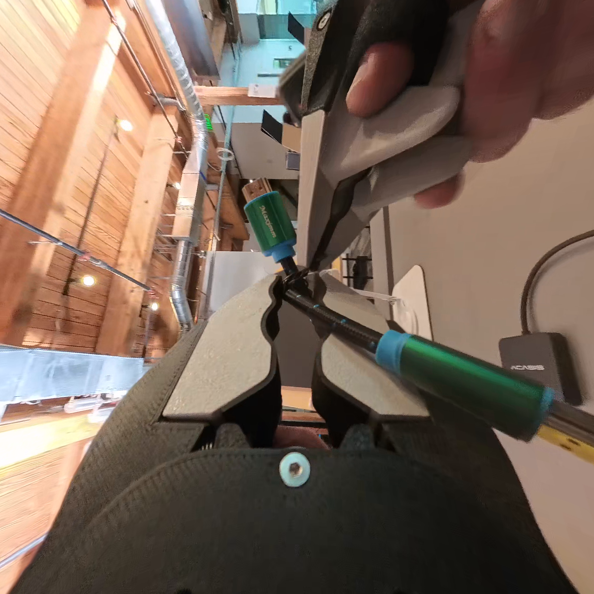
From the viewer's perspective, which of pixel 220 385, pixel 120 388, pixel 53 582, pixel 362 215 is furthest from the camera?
pixel 120 388

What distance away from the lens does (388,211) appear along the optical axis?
0.687 metres

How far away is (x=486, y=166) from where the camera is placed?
313 mm

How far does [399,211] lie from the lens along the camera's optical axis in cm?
60.7

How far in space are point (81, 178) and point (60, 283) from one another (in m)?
1.190

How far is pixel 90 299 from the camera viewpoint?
9.680 feet

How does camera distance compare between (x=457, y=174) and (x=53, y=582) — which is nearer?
(x=53, y=582)

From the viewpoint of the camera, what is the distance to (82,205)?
110.24 inches

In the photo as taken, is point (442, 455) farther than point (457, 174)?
No

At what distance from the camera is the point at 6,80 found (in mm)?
2069

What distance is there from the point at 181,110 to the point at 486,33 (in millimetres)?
5643

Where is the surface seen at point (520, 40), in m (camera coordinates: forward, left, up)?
(0.077, -0.069, 0.079)

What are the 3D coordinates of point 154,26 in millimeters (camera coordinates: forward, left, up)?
(2915, 1670, 3168)

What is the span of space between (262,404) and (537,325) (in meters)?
0.294

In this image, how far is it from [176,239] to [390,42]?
13.379ft

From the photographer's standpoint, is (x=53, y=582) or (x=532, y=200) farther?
(x=532, y=200)

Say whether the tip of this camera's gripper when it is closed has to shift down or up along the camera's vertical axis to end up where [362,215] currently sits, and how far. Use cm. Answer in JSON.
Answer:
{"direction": "up", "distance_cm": 3.0}

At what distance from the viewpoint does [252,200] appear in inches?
4.91

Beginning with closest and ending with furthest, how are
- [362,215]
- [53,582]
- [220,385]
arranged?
[53,582] < [220,385] < [362,215]

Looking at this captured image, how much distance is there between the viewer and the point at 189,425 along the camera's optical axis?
6.1 centimetres

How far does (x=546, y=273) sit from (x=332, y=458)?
0.964 ft

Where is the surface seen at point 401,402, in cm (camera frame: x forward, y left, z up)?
(6.5, -2.7, -2.8)

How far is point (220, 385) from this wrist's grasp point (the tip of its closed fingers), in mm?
84

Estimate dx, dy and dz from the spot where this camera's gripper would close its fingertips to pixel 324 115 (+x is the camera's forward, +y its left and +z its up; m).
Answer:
(-0.042, -0.011, 0.063)

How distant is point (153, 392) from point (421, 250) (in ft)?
1.693

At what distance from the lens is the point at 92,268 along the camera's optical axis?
2978 mm

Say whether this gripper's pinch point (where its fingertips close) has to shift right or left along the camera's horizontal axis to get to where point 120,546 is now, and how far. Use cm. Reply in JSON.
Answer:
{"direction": "left", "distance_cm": 2.9}
